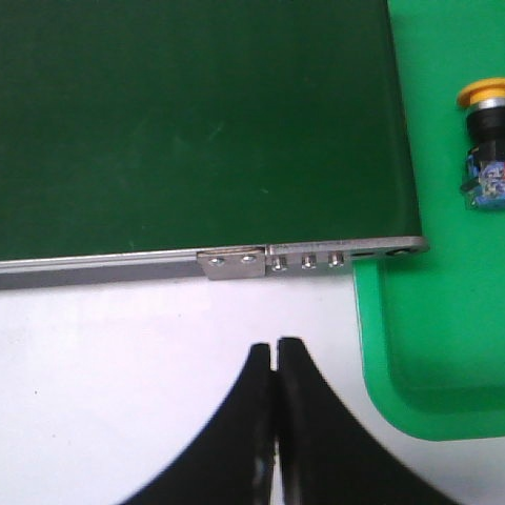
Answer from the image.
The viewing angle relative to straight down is 14°.
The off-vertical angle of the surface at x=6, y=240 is 87°.
